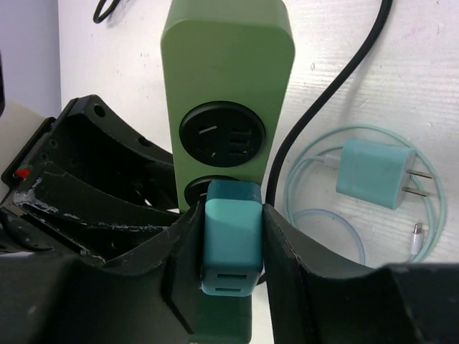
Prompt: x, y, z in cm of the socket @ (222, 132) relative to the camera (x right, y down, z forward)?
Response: (-0.5, -1.8, 11.6)

